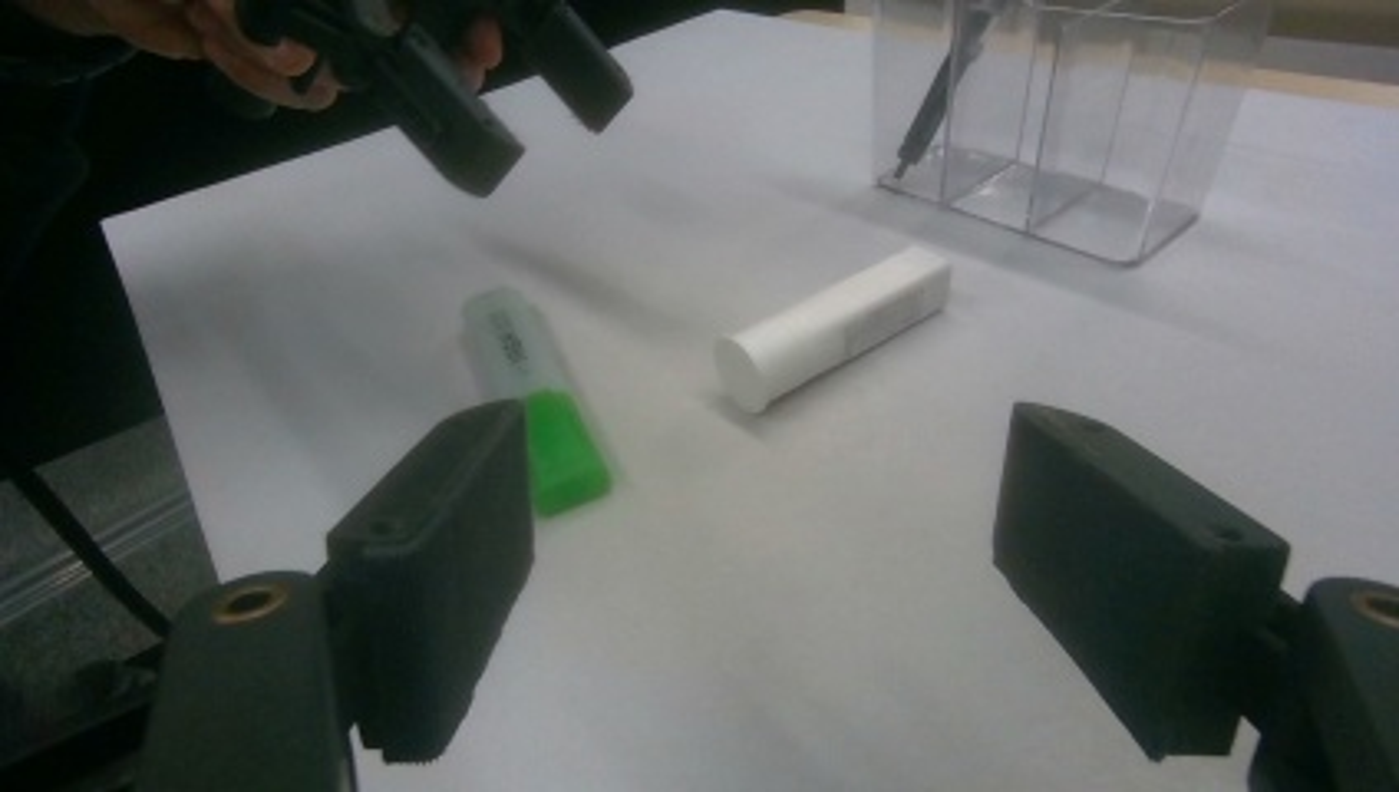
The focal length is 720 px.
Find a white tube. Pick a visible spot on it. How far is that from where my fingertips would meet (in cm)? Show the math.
Where the fingertips would meet: pixel (755, 438), depth ≈ 11.2 cm
White tube: pixel (843, 325), depth ≈ 23.4 cm
Forward = object depth − fingertip depth = 23.4 − 11.2 = 12.2 cm
Right of the fingertips ≈ 3.8 cm
Down from the fingertips ≈ -3.0 cm
Total distance = √(forward² + right² + down²) = √(12.2² + 3.8² + (-3.0)²) = 13.1 cm
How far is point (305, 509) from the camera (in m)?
0.23
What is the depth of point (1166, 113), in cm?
23.1
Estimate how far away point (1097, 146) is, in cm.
25.2
